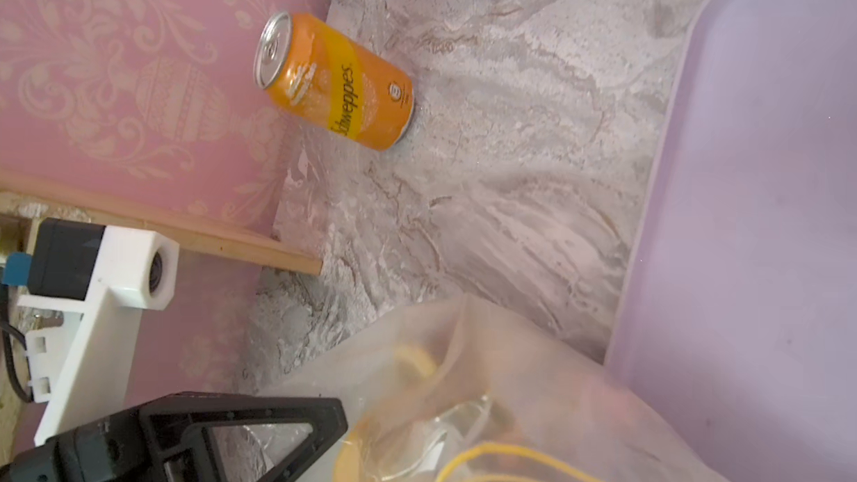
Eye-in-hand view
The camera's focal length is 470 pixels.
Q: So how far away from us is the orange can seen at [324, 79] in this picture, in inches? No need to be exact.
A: Approximately 13 inches.
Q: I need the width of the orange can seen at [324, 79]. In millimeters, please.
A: Approximately 62 millimeters.
